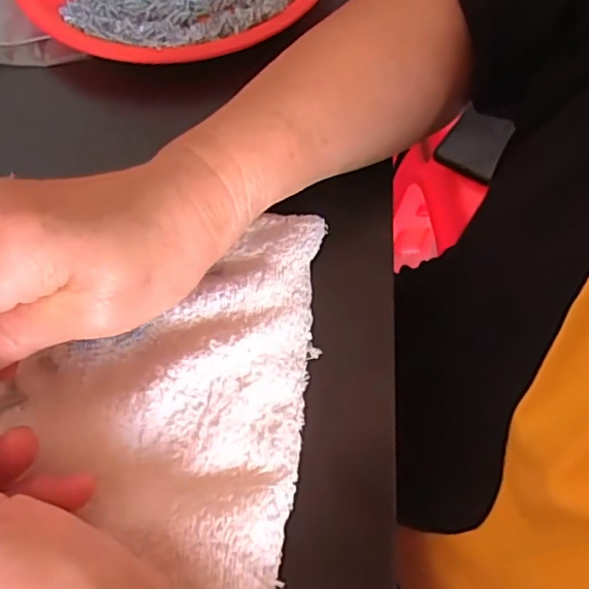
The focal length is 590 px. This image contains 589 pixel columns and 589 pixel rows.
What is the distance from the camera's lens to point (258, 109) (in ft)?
0.832

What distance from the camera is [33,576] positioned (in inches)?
6.18

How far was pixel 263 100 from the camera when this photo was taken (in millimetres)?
259

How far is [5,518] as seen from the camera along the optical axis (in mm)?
164

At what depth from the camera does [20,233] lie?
0.178 metres

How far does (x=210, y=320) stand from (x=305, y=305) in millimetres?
44

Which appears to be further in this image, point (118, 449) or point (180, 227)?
point (118, 449)

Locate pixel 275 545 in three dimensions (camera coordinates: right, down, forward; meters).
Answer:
(-0.007, 0.092, 0.232)

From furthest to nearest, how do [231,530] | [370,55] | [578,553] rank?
[370,55] > [231,530] > [578,553]

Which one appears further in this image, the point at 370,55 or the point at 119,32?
the point at 119,32

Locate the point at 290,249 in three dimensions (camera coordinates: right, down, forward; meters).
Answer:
(-0.002, -0.022, 0.280)

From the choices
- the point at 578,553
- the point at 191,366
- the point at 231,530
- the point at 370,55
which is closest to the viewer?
the point at 578,553

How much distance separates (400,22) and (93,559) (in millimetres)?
269

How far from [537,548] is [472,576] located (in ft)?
0.145

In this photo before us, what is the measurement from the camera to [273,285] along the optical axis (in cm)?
27.1

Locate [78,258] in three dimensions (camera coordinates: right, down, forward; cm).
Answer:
(-6.8, -1.2, 18.5)

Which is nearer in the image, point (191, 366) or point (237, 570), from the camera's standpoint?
point (237, 570)

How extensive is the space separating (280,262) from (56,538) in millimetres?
148

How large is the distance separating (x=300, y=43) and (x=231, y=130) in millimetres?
91

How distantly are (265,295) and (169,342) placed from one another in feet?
0.155

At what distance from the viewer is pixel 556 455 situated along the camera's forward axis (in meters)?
0.212

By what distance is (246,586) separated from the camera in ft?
0.717

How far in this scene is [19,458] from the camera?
21.6cm
